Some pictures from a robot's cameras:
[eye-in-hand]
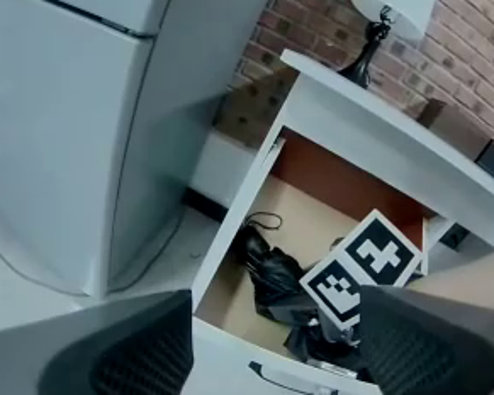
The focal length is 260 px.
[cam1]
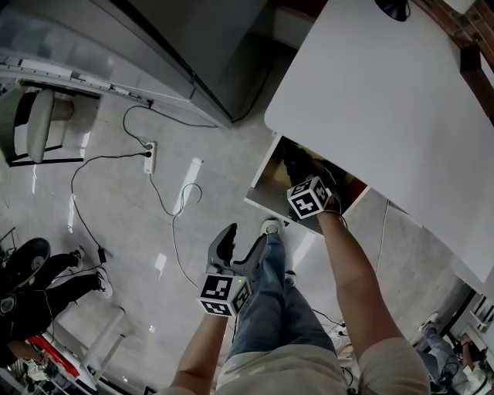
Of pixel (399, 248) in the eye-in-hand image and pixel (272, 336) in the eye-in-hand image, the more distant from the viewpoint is pixel (272, 336) in the eye-in-hand image.
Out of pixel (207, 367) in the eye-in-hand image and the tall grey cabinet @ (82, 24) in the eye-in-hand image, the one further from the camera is pixel (207, 367) in the eye-in-hand image.
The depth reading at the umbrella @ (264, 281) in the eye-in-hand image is 348 millimeters.
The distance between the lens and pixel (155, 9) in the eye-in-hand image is 261 millimeters.
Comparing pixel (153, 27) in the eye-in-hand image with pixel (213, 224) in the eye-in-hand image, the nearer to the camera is pixel (153, 27) in the eye-in-hand image.
